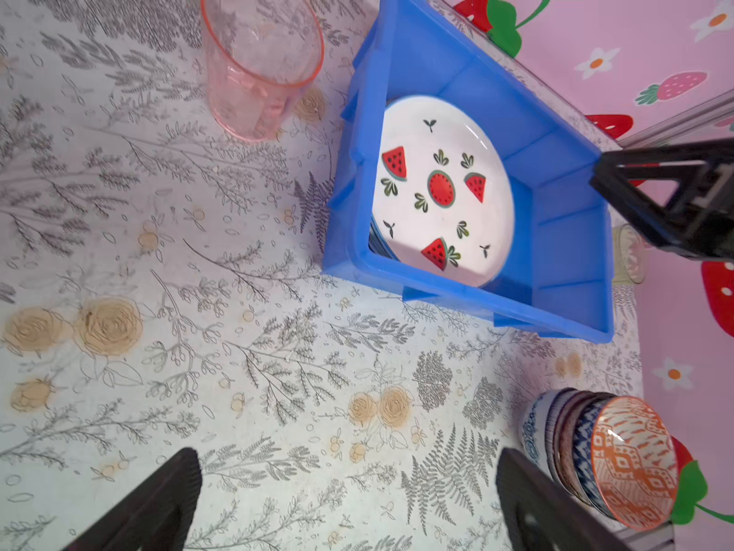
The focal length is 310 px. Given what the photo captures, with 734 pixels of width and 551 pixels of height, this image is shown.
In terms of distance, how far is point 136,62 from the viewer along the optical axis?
0.819 ft

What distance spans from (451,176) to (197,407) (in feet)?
1.11

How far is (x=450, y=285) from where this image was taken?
25.6 cm

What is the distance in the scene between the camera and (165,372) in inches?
8.88

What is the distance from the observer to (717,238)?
0.740 feet

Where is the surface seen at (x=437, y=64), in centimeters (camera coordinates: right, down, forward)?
(7.3, -20.5, 33.6)

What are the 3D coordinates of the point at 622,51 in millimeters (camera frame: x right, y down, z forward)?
(442, -362, 576)

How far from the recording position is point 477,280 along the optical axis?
0.35m

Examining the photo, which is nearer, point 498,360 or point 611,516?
point 611,516

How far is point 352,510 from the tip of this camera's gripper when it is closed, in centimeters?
24.7

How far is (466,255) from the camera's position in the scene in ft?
1.18

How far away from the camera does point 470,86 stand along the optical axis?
357 mm

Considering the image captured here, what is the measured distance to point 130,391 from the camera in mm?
213

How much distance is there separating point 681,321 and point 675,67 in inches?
17.54

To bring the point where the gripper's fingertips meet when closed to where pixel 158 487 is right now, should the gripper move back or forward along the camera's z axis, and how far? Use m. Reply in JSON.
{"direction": "back", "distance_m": 0.021}

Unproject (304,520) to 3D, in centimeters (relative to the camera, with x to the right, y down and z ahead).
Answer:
(-5.5, 20.2, 26.1)

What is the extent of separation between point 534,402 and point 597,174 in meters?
0.26

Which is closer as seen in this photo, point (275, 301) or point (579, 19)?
point (275, 301)

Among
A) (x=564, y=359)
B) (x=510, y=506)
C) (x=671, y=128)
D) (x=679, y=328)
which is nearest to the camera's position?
(x=510, y=506)

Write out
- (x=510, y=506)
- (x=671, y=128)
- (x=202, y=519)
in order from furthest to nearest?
1. (x=671, y=128)
2. (x=202, y=519)
3. (x=510, y=506)

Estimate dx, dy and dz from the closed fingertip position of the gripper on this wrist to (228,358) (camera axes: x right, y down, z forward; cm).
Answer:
(-11.1, 1.0, 15.8)

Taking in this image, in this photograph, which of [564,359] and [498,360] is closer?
[498,360]

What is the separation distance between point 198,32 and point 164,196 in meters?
0.15

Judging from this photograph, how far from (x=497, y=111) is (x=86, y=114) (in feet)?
1.33

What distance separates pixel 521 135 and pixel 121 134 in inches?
17.10

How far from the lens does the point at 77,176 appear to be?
0.713ft

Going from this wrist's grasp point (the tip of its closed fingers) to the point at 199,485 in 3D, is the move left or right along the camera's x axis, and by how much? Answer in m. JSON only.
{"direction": "left", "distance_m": 0.045}
